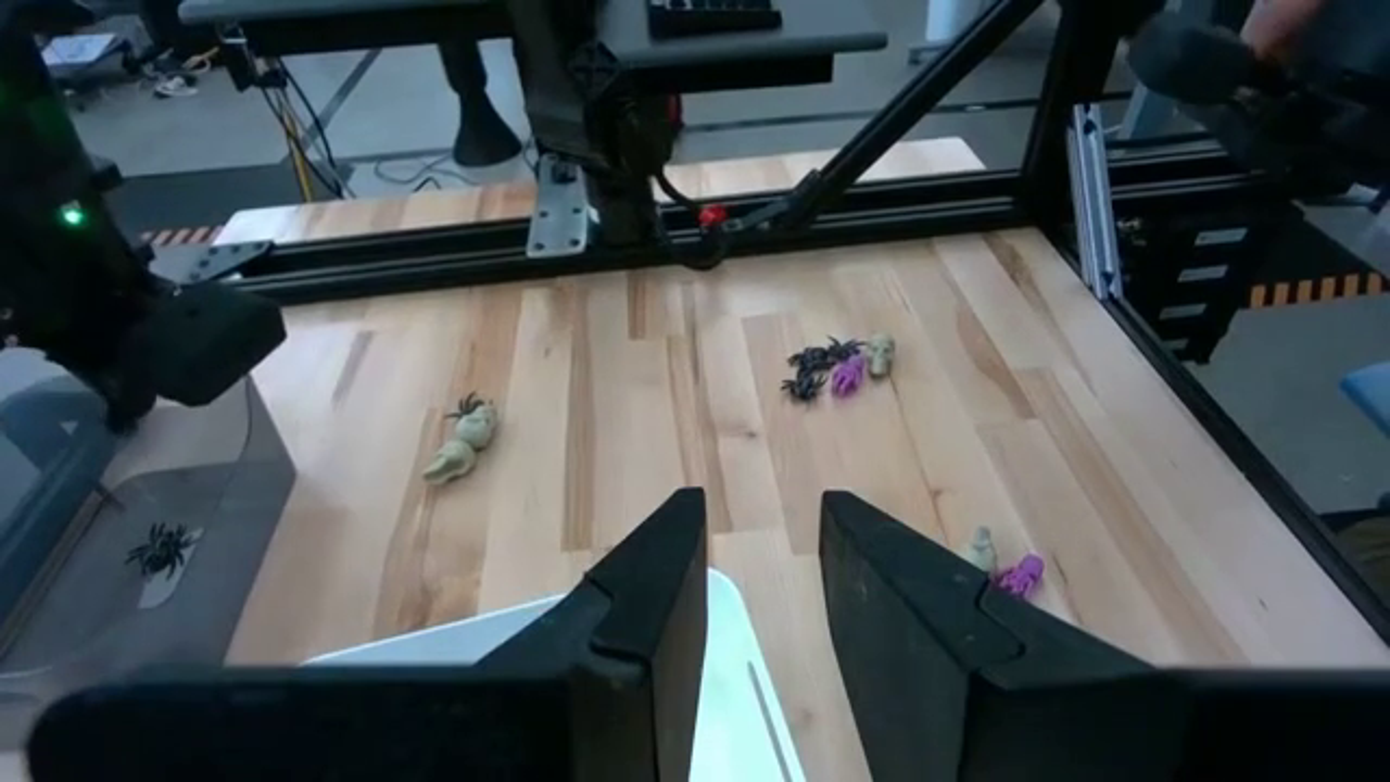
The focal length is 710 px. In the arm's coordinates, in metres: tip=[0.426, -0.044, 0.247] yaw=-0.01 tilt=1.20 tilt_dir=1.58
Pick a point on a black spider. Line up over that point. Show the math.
Black spider: at (804, 387)
Going straight down, the gripper lands: below the image
Gap right in the image ≈ 0.045 m
Gap up in the image ≈ 0.297 m
Image right, in the arm's axes = (cos(yaw), sin(yaw)) = (cos(-0.01), sin(-0.01)) = (1.000, -0.010)
Image up, in the arm's axes = (-sin(yaw), cos(yaw)) = (0.010, 1.000)
Move = gap right × image right + gap up × image up = 0.045 × (1.000, -0.010) + 0.297 × (0.010, 1.000) = (0.048, 0.297) m
New position = tip + move = (0.426, -0.044) + (0.048, 0.297) = (0.474, 0.253) m
Length of the move = √(0.048² + 0.297²) = 0.301 m
Lined up before the move (within 0.02 m)? 0.301 ≥ 0.02, so no
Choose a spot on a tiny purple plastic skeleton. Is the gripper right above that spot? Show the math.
Tiny purple plastic skeleton: at (848, 379)
Going straight down, the gripper lands: below the image
Gap right in the image ≈ 0.075 m
Gap up in the image ≈ 0.300 m
Image right, in the arm's axes = (cos(yaw), sin(yaw)) = (cos(-0.01), sin(-0.01)) = (1.000, -0.010)
Image up, in the arm's axes = (-sin(yaw), cos(yaw)) = (0.010, 1.000)
Move = gap right × image right + gap up × image up = 0.075 × (1.000, -0.010) + 0.300 × (0.010, 1.000) = (0.078, 0.299) m
New position = tip + move = (0.426, -0.044) + (0.078, 0.299) = (0.504, 0.255) m
Length of the move = √(0.078² + 0.299²) = 0.309 m
Lined up (within 0.02 m)? 0.309 ≥ 0.02, so no
